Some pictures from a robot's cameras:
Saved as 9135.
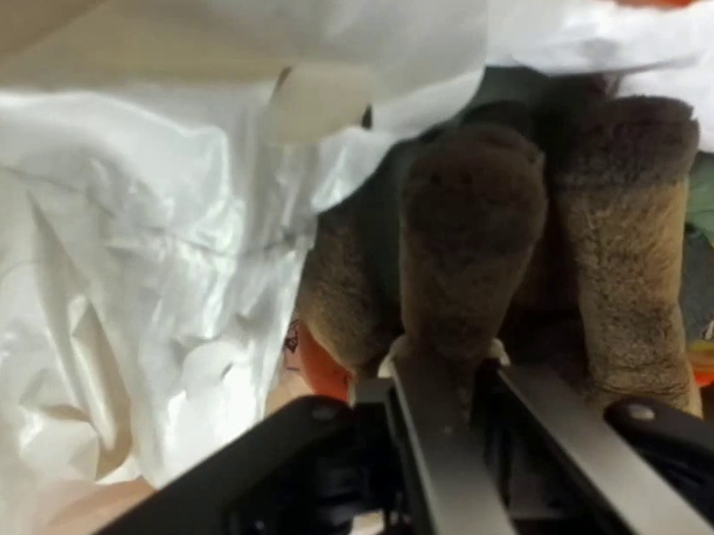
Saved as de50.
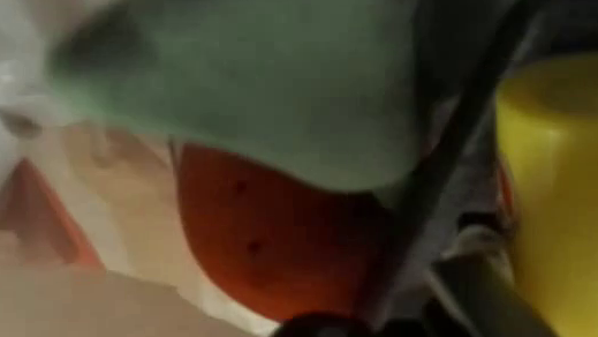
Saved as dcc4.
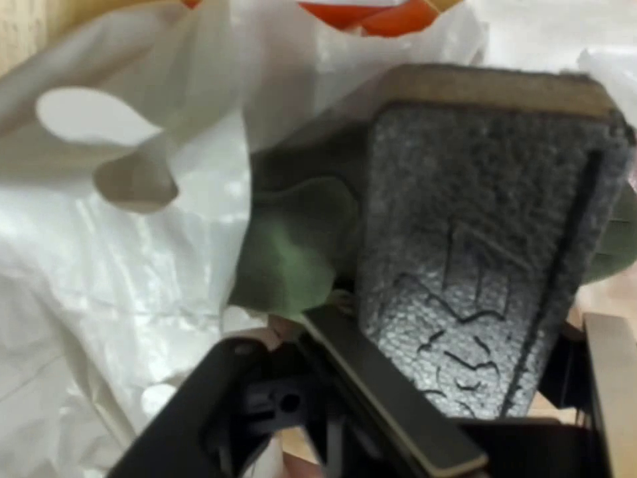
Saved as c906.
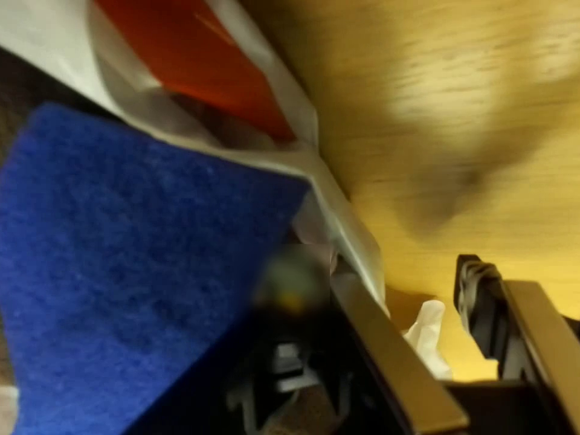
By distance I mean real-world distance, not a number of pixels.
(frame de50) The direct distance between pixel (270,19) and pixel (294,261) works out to 7.0 cm.
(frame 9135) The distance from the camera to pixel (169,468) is 18.0 cm.
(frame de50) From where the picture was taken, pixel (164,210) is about 21.5 cm away.
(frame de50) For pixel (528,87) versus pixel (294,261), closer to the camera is pixel (528,87).
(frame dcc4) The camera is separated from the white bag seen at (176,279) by 14.9 cm.
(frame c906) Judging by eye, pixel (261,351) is 10.0 cm from the camera.
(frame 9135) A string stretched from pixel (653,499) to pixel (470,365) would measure 5.7 cm.
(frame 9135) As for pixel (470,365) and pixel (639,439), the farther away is pixel (470,365).
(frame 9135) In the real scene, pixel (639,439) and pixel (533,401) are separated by 1.9 cm, point to point.
